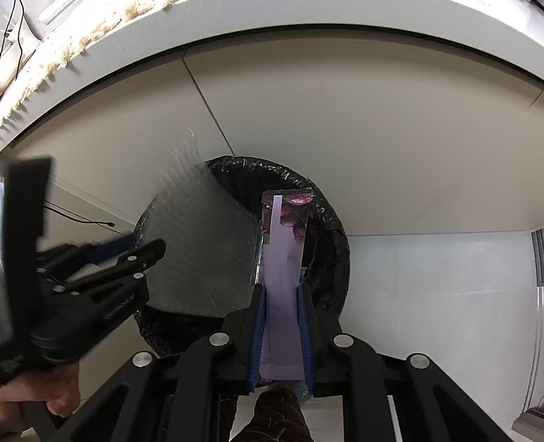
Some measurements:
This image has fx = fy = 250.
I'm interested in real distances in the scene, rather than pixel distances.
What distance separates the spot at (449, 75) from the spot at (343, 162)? About 20.4 centimetres.
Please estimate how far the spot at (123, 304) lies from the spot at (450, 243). About 103.1 centimetres.
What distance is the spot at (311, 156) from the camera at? About 33.7 centimetres.
